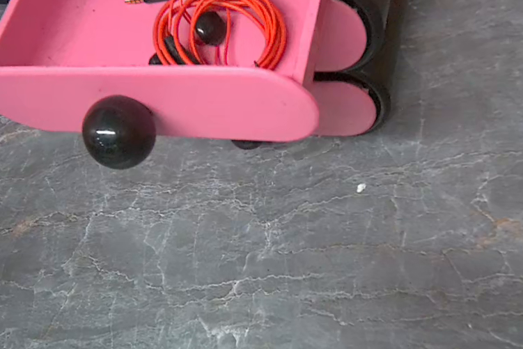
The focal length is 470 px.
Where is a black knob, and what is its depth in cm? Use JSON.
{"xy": [117, 125], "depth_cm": 19.9}
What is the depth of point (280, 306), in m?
0.297
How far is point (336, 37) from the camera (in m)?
0.278
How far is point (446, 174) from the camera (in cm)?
32.1
